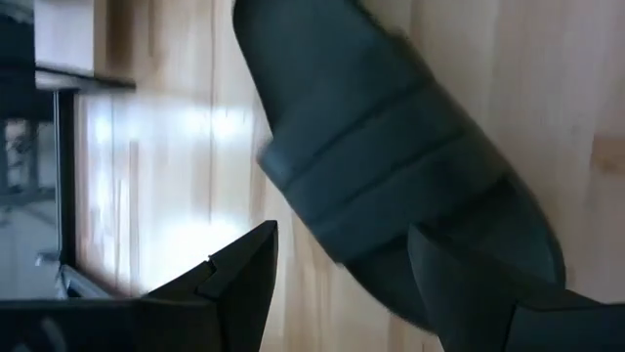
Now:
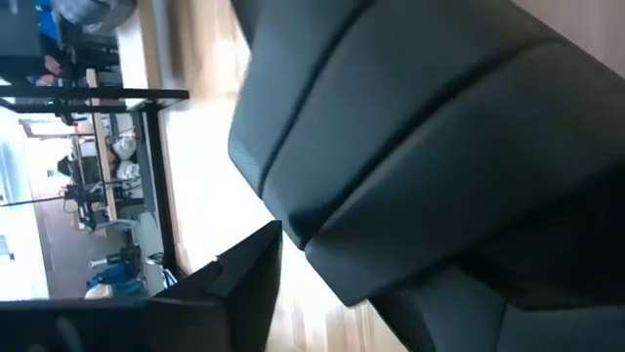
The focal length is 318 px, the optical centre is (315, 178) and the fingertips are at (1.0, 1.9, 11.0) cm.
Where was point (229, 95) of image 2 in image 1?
[196, 96]
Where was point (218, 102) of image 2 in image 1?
[180, 99]
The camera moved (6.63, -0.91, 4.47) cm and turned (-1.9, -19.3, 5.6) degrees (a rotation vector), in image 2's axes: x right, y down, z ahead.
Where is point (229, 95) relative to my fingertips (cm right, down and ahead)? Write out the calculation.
Match in image 1: (196, 96)
Lens distortion: small
Without the rotation = (196, 96) rotated by (1.9, 19.3, -5.6) degrees = (300, 97)
Parallax in x = 300 - 229 = 71 px
Pixels from centre = 300 - 315 = -15 px
Depth = (focal length * move right - pixels from centre * move ahead) / parallax = (318 * 6.63 - (-15) * 4.47) / 71 = (2108.34 - (-67.05)) / 71 = 2175.39 / 71 = 30.6 cm
Right of the camera = (x - centre x) * depth / focal length = (229 - 315) * 30.6 / 318 = -8.3 cm
Down from the camera = (y - centre y) * depth / focal length = (95 - 178) * 30.6 / 318 = -8.0 cm
Offset = (right, down, depth) - fingertips = (-8.3, -8.0, 30.6) - (1.0, 1.9, 11.0) = (-9.3, -9.9, 19.6) cm
Between the fingers? no
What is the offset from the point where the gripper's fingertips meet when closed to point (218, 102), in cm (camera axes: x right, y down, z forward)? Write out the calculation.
Match in image 1: (180, 99)
Lens distortion: small
Without the rotation = (180, 99) rotated by (1.9, 19.3, -5.6) degrees = (287, 102)
Parallax in x = 287 - 218 = 69 px
Pixels from centre = 287 - 315 = -28 px
Depth = (focal length * move right - pixels from centre * move ahead) / parallax = (318 * 6.63 - (-28) * 4.47) / 69 = (2108.34 - (-125.16)) / 69 = 2233.5 / 69 = 32.4 cm
Right of the camera: about -10.0 cm
Down from the camera: about -7.9 cm
Offset = (right, down, depth) - fingertips = (-10.0, -7.9, 32.4) - (1.0, 1.9, 11.0) = (-11.0, -9.8, 21.4) cm
Between the fingers? no
